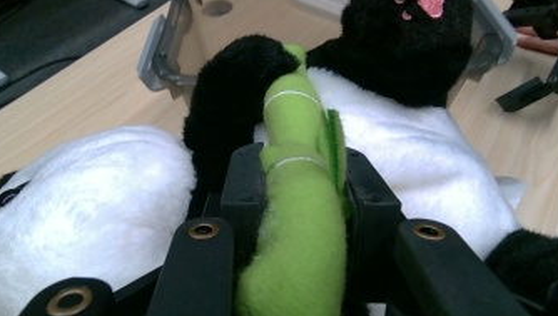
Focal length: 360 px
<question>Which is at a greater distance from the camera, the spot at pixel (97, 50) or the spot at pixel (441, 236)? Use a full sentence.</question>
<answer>Of the spot at pixel (97, 50) and the spot at pixel (441, 236), the camera is farther from the spot at pixel (97, 50).</answer>
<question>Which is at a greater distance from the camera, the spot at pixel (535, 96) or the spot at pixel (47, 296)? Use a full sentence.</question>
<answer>Of the spot at pixel (535, 96) and the spot at pixel (47, 296), the camera is farther from the spot at pixel (535, 96).</answer>
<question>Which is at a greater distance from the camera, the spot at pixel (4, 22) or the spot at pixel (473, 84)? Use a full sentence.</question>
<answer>Of the spot at pixel (4, 22) and the spot at pixel (473, 84), the camera is farther from the spot at pixel (4, 22).</answer>
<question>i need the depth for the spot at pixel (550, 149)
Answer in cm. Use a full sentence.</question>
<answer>Relative to the camera, the spot at pixel (550, 149) sits at a depth of 34.7 cm.</answer>
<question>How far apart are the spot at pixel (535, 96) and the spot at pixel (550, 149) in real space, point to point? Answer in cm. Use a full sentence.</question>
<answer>Going straight from the spot at pixel (535, 96) to the spot at pixel (550, 149) covers 5.2 cm.</answer>
